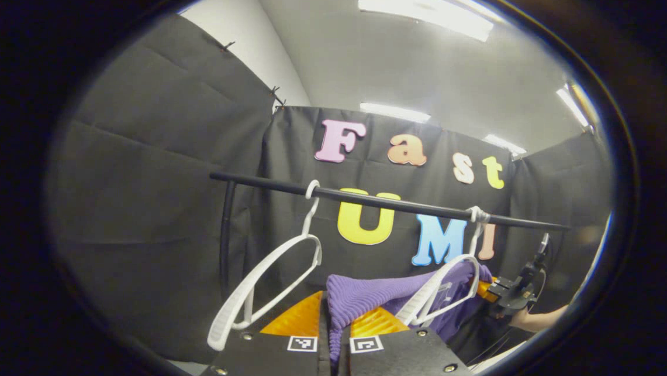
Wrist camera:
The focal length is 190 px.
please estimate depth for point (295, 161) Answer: Roughly 1.075 m.
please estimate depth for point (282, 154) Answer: Roughly 1.084 m.
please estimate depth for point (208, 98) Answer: Roughly 0.662 m.
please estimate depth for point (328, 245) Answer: Roughly 0.881 m.
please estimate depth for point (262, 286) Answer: Roughly 0.803 m.
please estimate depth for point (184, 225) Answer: Roughly 0.577 m.
